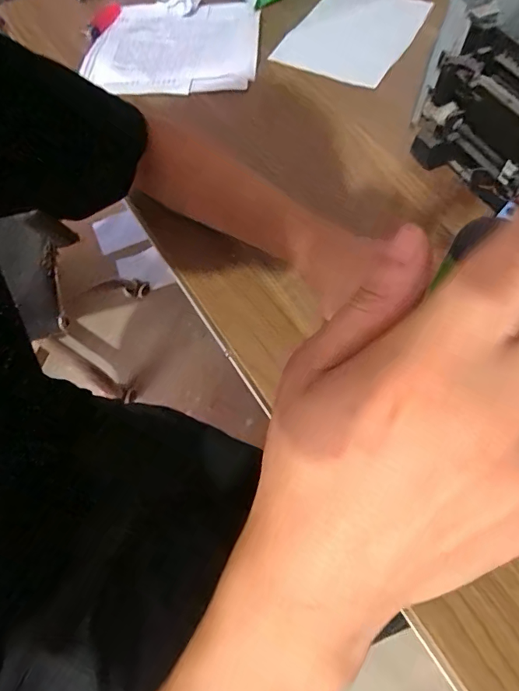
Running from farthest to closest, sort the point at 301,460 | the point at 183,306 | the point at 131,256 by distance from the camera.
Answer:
the point at 131,256 → the point at 183,306 → the point at 301,460

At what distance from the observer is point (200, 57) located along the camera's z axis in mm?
546

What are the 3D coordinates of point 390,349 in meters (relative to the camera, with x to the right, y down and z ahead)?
(0.038, 0.001, 0.126)

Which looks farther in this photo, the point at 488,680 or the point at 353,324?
the point at 488,680

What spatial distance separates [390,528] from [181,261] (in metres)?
0.34

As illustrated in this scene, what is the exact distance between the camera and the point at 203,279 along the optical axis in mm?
411

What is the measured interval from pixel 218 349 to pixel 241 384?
11.6cm

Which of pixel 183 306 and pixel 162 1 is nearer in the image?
pixel 162 1

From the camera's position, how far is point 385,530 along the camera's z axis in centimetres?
12.9

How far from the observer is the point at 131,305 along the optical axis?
1.21m

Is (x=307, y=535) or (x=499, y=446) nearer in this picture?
(x=499, y=446)

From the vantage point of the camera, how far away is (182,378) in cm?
116.1

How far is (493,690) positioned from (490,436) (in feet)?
0.85

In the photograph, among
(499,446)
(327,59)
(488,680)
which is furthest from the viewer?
(327,59)

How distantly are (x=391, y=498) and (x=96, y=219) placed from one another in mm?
1361

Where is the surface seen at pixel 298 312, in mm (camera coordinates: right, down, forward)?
(35, -30, 391)

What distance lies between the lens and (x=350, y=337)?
14.3 cm

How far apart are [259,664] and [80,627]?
299 millimetres

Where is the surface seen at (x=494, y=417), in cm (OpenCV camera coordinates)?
(6.2, 1.9, 11.6)

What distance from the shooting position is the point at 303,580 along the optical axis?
0.467ft

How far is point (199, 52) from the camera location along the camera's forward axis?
1.821 ft

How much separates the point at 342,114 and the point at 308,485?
19.36 inches

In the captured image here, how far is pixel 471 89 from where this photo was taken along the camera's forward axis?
0.36 m
